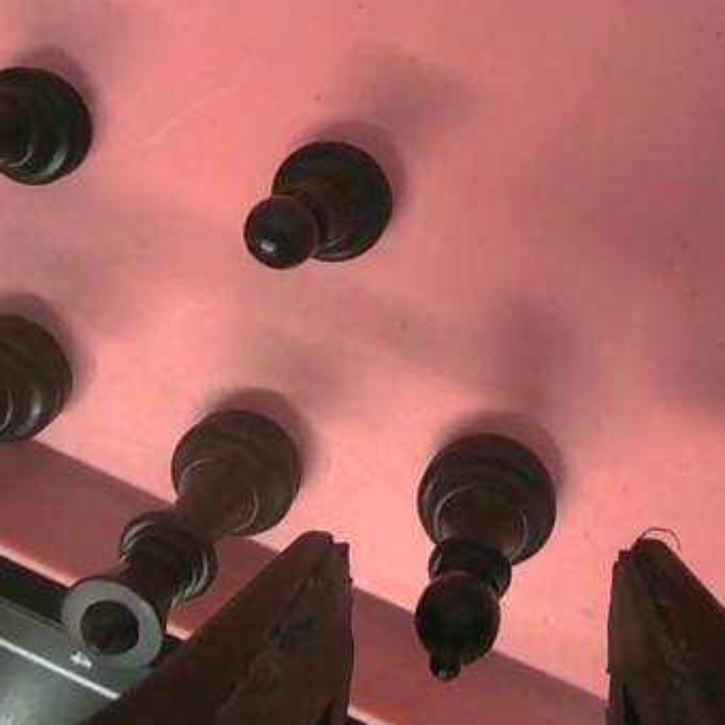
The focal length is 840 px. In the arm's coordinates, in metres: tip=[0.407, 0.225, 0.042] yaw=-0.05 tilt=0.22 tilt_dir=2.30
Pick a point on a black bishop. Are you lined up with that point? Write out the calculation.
Black bishop: at (482, 512)
Spot straight below the gripper: (488, 582)
Offset right in the picture ≈ -0.003 m
Offset up in the picture ≈ 0.000 m
Picture right, in the arm's axes = (cos(yaw), sin(yaw)) = (cos(-0.05), sin(-0.05)) = (0.999, -0.050)
Picture up, in the arm's axes = (-sin(yaw), cos(yaw)) = (0.050, 0.999)
Move = offset right × picture right + offset up × picture up = -0.003 × (0.999, -0.050) + 0.000 × (0.050, 0.999) = (-0.003, 0.000) m
Goal = tip + move = (0.407, 0.225) + (-0.003, 0.000) = (0.404, 0.225) m
Distance to move = √((-0.003)² + 0.000²) = 0.003 m
Lined up (within 0.02 m)? 0.003 < 0.02, so yes
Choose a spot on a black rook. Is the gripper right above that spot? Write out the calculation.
Black rook: at (201, 512)
Spot straight below the gripper: (488, 582)
Offset right in the picture ≈ -0.038 m
Offset up in the picture ≈ 0.001 m
Picture right, in the arm's axes = (cos(yaw), sin(yaw)) = (cos(-0.05), sin(-0.05)) = (0.999, -0.050)
Picture up, in the arm's axes = (-sin(yaw), cos(yaw)) = (0.050, 0.999)
Move = offset right × picture right + offset up × picture up = -0.038 × (0.999, -0.050) + 0.001 × (0.050, 0.999) = (-0.038, 0.003) m
Goal = tip + move = (0.407, 0.225) + (-0.038, 0.003) = (0.369, 0.228) m
Distance to move = √((-0.038)² + 0.003²) = 0.038 m
Lined up (within 0.02 m)? 0.038 ≥ 0.02, so no
